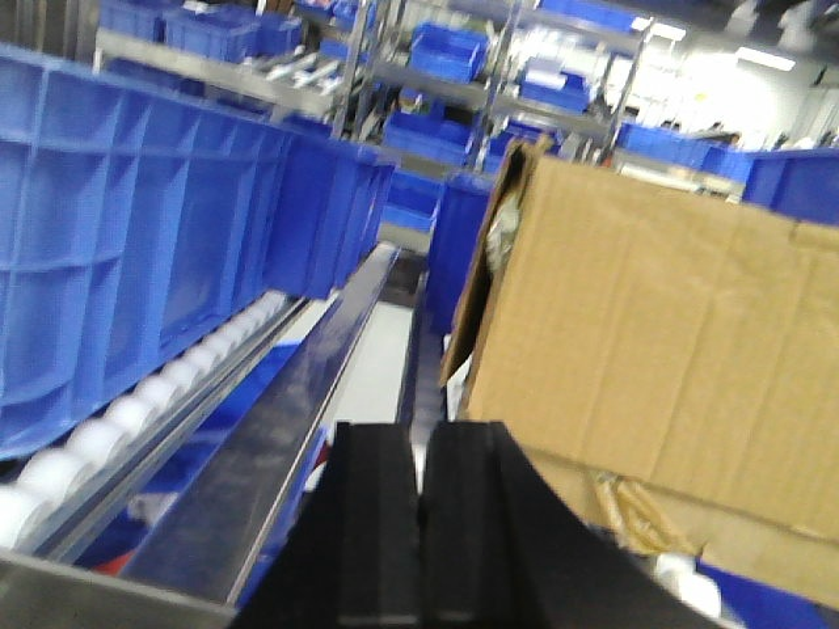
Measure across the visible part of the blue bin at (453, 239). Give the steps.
Actual size ≈ 15.9 cm
Opposite edges: (431, 324), (471, 176)
Size in the image = sqrt((471 - 431)^2 + (324 - 176)^2) = 153 px
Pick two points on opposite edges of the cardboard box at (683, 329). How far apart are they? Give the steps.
Actual size ≈ 15.4 cm
Opposite edges: (641, 484), (718, 201)
Size in the image = sqrt((718 - 641)^2 + (484 - 201)^2) = 293 px
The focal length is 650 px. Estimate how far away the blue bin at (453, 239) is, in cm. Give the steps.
Depth = focal length * actual size / size in the image = 650 * 15.9 / 153 = 67.5 cm
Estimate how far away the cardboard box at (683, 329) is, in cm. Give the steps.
Depth = focal length * actual size / size in the image = 650 * 15.4 / 293 = 34.2 cm
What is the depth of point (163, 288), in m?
0.38
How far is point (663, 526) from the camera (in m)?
0.36
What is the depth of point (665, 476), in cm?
35.2
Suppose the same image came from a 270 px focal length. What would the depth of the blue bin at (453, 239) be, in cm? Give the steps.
Depth = focal length * actual size / size in the image = 270 * 15.9 / 153 = 28.1 cm
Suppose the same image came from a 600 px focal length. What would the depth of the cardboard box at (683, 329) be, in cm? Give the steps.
Depth = focal length * actual size / size in the image = 600 * 15.4 / 293 = 31.5 cm
